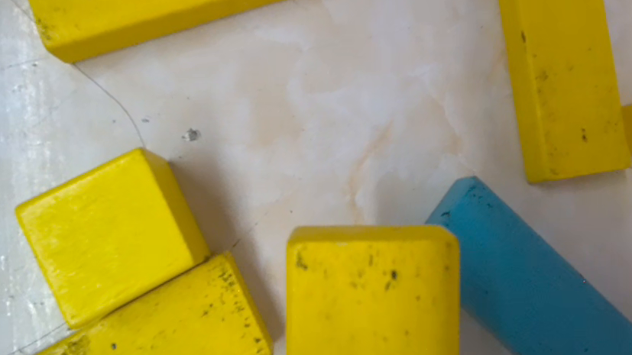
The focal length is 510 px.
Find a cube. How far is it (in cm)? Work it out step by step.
Position in the image: (112, 233)
Opposite edges: (84, 174), (142, 293)
Span in pixels = √((142 - 84)² + (293 - 174)²) = 132 px
Physical span ≈ 2.9 cm
Depth = focal length × physical span / span in pixels = 510 × 2.9 / 132 = 11.2 cm
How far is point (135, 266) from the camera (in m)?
0.120
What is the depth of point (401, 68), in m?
0.166
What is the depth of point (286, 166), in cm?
15.7
